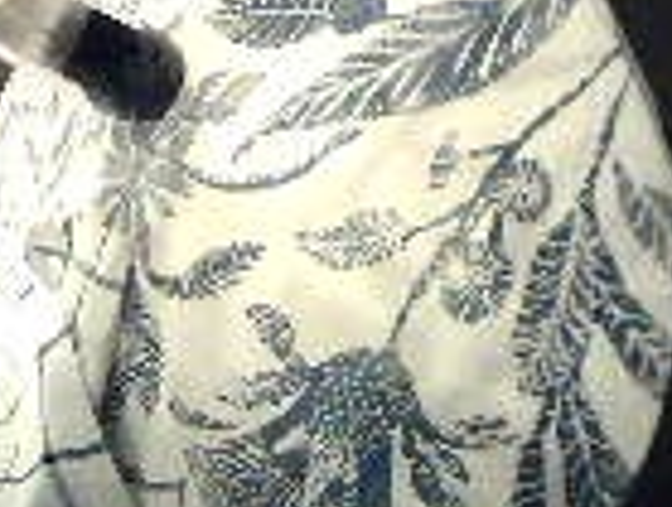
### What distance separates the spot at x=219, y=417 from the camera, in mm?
Close to 126 millimeters.

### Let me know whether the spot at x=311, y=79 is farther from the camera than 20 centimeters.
no

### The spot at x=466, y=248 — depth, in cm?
Somewhere near 9.3 centimeters.

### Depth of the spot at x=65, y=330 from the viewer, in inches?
About 6.0 inches from the camera.

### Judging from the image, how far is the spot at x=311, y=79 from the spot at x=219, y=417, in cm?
That's roughly 12.2 centimeters.

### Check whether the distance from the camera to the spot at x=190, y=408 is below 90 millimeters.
no

